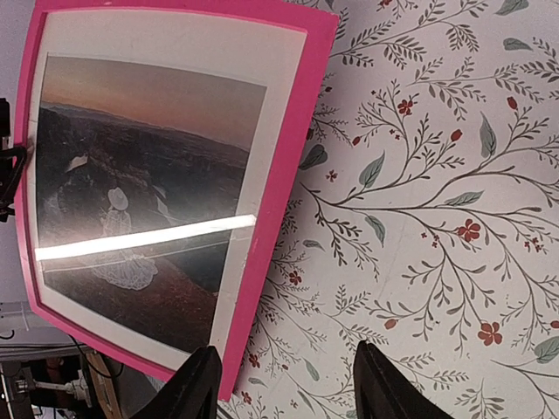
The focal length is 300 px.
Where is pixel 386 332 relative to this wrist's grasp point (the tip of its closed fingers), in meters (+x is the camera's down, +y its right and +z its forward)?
(0.047, 0.083, 0.120)

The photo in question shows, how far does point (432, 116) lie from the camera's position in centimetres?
19.7

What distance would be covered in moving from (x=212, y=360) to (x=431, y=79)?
23.2 centimetres

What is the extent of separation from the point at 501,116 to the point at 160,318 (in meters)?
0.359

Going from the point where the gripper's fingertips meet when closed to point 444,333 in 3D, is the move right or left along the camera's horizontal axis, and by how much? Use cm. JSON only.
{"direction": "right", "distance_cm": 11.8}

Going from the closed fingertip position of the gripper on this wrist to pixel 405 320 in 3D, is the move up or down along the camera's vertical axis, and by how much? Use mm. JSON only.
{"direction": "down", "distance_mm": 34}

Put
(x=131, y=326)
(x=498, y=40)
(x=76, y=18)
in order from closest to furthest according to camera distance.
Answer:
(x=498, y=40), (x=76, y=18), (x=131, y=326)

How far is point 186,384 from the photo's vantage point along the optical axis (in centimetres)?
6.8

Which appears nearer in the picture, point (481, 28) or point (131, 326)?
point (481, 28)

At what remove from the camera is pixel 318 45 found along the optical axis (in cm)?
19.1

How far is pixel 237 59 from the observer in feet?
0.665

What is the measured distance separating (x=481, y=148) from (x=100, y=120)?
1.031 feet

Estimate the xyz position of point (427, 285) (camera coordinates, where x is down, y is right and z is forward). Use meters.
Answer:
(0.056, 0.107, 0.196)

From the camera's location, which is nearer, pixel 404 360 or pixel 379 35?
pixel 404 360

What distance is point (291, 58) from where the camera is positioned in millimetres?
197

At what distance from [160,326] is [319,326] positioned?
17.2cm

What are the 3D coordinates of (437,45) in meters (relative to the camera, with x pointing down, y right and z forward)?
(-0.129, 0.124, 0.191)

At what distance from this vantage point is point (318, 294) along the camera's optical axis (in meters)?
0.260

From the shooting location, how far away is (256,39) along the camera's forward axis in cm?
19.6

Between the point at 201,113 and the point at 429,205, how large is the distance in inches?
7.30

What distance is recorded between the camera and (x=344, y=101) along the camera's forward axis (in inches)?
9.87

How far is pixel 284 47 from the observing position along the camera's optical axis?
19.5cm

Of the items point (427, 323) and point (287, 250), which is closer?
point (427, 323)

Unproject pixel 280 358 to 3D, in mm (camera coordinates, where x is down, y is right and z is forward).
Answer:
(158, 0, 286)

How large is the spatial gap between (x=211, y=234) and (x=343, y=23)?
23.7 centimetres

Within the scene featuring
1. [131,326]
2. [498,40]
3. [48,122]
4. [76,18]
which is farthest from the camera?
[131,326]

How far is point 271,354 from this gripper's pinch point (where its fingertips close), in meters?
0.229
